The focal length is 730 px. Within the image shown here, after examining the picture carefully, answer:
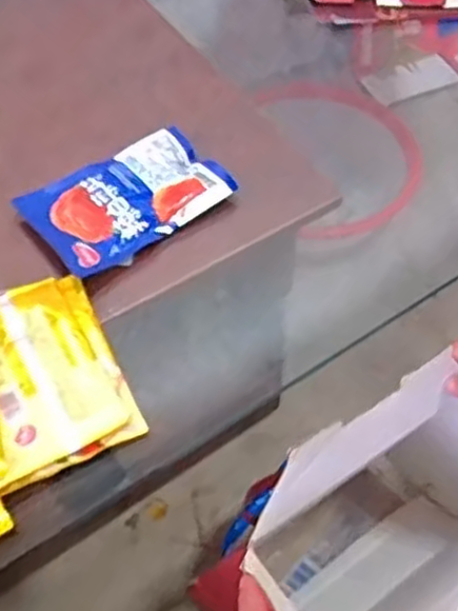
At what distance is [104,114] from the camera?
1298 millimetres

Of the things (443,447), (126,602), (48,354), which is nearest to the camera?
(48,354)

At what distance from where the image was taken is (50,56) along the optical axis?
3.989 ft

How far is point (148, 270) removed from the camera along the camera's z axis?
0.667 m

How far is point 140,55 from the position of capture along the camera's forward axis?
4.000 ft

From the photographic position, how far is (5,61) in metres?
1.215

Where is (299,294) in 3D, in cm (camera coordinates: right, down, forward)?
(10.6, -1.8, 108.8)

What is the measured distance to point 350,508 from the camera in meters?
0.873

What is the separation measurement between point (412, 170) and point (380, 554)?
71.6 cm

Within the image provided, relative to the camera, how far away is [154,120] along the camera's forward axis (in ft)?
4.283

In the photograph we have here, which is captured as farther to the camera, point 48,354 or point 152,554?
point 152,554

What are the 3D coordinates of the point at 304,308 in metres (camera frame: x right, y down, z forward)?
(0.112, 0.002, 1.073)

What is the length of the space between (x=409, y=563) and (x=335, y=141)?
74.2 cm

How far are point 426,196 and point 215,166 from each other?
0.707 metres

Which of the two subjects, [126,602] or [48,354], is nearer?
[48,354]

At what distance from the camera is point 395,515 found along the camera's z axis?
2.863 ft

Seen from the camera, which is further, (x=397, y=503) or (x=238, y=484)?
(x=238, y=484)

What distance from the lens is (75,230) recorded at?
0.668 meters

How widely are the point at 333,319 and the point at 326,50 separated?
0.633 m

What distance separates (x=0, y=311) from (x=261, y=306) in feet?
1.614

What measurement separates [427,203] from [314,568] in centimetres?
70.4

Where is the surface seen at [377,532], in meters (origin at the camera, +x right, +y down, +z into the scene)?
(0.169, 0.250, 0.855)

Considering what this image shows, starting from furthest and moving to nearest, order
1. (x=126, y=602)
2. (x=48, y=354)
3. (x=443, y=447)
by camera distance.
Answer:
(x=126, y=602) > (x=443, y=447) > (x=48, y=354)
